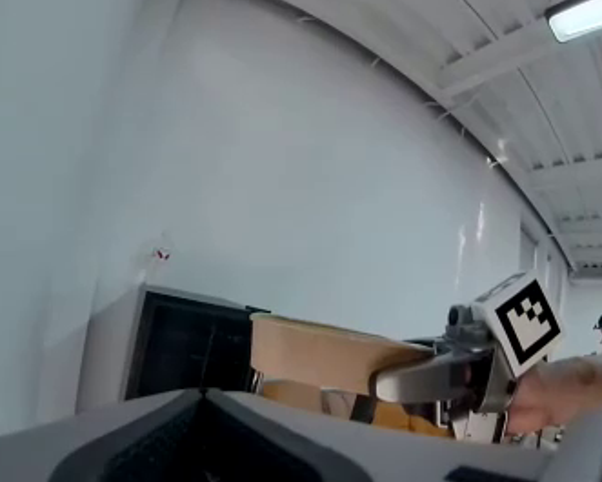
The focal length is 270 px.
**Question:** how far is the spot at [175, 173] from the spot at [170, 431] in real life
Roughly is fine.
**Answer:** Straight line: 1146 millimeters.

**Question:** If you stretched a string from the spot at [8, 93] straight to the spot at [437, 261], how long would it be? Roughly is fine.
**Answer:** Best guess: 2342 millimeters.

**Question:** Distance of the spot at [175, 173] from the lens? Roughly is fine.
**Answer:** About 1050 millimeters from the camera.

**Question:** Is it the case that the spot at [8, 93] lies farther from the camera than the spot at [437, 261]? Answer yes or no.
**Answer:** no

**Question:** What distance separates the spot at [291, 277] from the camera? Roughly is fine.
**Answer:** Its depth is about 1341 millimeters.

